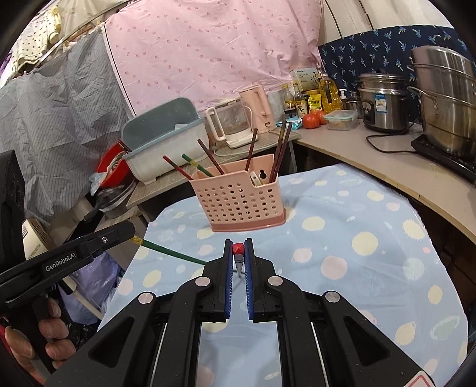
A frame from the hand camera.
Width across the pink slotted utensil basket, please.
approximately 7.1 inches

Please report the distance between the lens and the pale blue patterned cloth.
approximately 11.9 inches

